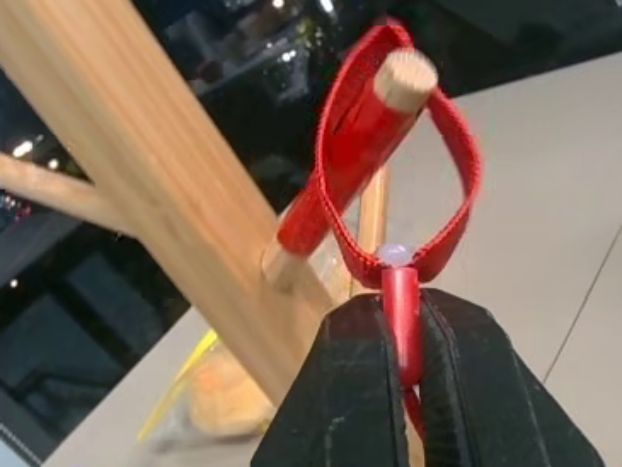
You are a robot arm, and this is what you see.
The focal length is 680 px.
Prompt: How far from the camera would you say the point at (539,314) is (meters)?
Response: Approximately 0.363 meters.

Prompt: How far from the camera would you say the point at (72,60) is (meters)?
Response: Approximately 0.137 meters.

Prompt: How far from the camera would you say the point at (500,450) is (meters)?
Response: Approximately 0.064 meters.

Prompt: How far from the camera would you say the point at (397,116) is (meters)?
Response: Approximately 0.106 meters.

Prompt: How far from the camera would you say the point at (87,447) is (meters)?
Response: Approximately 0.539 meters.

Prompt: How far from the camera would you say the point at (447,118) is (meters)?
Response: Approximately 0.117 meters.

